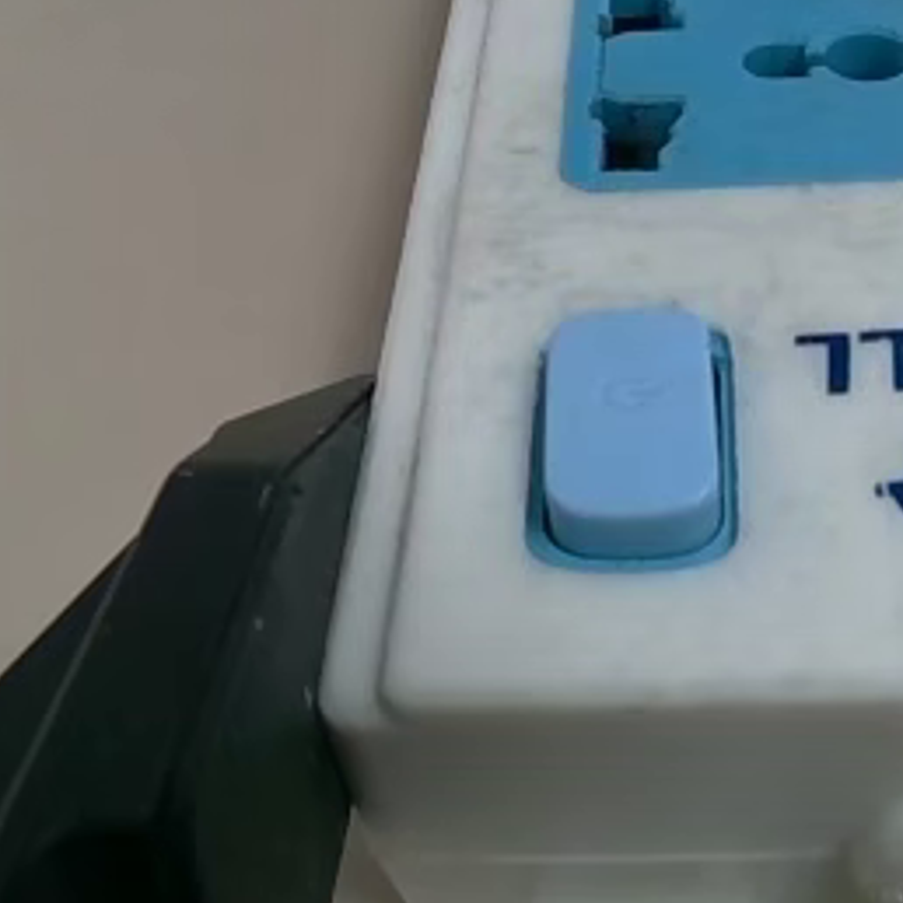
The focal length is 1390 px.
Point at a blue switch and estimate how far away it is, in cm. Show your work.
Position in the image: (635, 425)
Opposite edges: (533, 437), (729, 437)
Size in the image = 729 − 533 = 196 px
Actual size ≈ 1.2 cm
Depth = focal length × actual size / size in the image = 1390 × 1.2 / 196 = 8.5 cm
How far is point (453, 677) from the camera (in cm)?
7.3
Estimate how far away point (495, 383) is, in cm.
9.1
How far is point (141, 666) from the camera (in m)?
0.068
